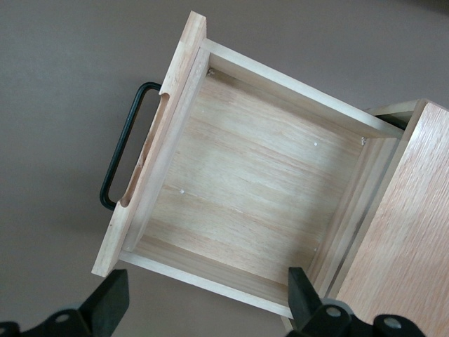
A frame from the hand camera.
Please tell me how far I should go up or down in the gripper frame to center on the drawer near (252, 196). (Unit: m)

down by 0.022 m

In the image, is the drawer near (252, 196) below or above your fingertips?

above

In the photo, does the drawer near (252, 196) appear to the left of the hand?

nope

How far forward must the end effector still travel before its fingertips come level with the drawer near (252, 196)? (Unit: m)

0.237 m

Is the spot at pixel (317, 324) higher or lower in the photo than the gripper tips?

lower

